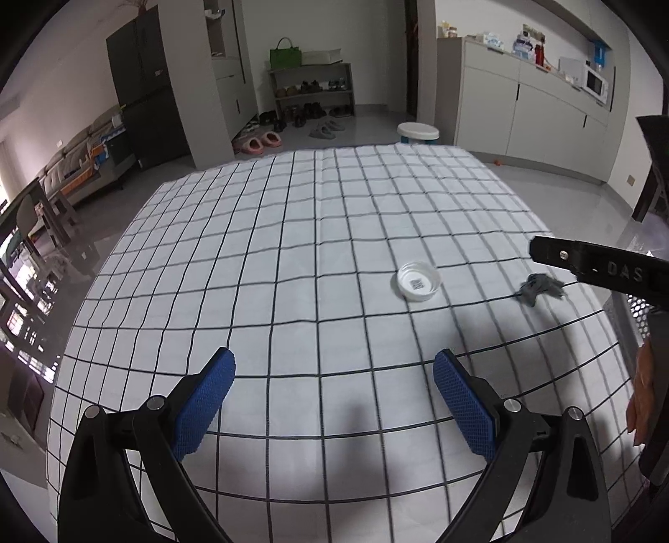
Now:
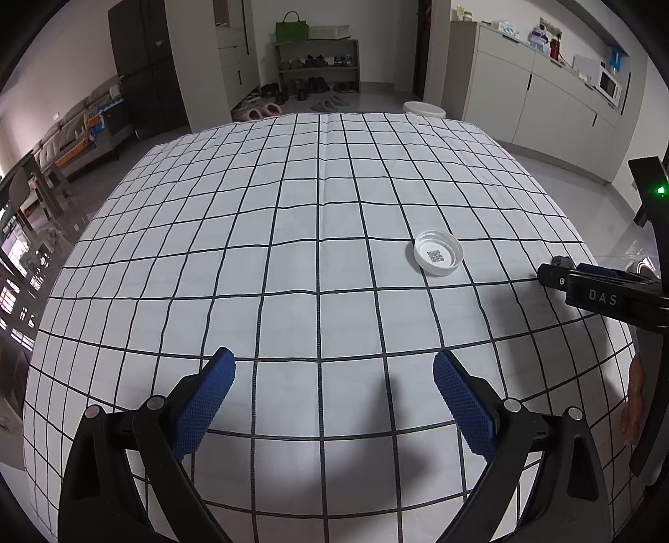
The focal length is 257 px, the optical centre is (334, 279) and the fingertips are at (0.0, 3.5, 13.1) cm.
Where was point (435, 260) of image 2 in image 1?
[416, 288]
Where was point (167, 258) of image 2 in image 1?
[187, 294]
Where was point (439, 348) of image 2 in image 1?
[418, 362]
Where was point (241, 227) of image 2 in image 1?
[250, 266]
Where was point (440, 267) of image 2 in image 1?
[421, 294]
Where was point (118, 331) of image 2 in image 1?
[146, 357]
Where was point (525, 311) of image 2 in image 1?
[499, 326]
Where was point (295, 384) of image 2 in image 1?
[298, 395]
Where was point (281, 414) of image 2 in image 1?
[288, 420]
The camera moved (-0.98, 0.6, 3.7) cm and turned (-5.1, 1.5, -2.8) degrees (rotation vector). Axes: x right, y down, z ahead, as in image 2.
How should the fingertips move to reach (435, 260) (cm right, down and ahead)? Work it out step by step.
Match in image 1: (416, 288)
Lens distortion: too large to triangulate
Depth by eye ≈ 18.6 cm
Right of the camera ≈ 7.7 cm
Down from the camera ≈ -1.5 cm
From the fingertips = (right, down, depth) − fingertips = (7.7, -1.5, 18.6) − (0.0, 3.5, 13.1) = (7.7, -5.0, 5.5) cm
Is that point where the fingertips would close? no
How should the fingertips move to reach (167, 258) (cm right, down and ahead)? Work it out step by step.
Match in image 1: (187, 294)
Lens distortion: too large to triangulate
Depth by eye ≈ 19.5 cm
Right of the camera ≈ -15.0 cm
Down from the camera ≈ -1.9 cm
From the fingertips = (right, down, depth) − fingertips = (-15.0, -1.9, 19.5) − (0.0, 3.5, 13.1) = (-15.0, -5.4, 6.4) cm
Is that point where the fingertips would close? no
